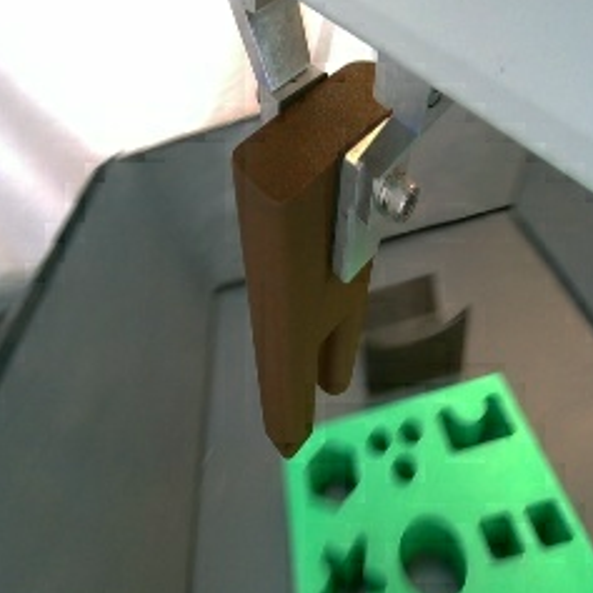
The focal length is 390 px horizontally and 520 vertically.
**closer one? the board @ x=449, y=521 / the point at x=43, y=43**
board @ x=449, y=521

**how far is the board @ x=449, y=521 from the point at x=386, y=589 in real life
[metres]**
0.069

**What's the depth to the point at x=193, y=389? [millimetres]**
512

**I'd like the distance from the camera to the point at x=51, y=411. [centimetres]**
37.4

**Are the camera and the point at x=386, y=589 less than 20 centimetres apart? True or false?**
false

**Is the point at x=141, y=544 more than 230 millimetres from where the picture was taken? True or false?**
true

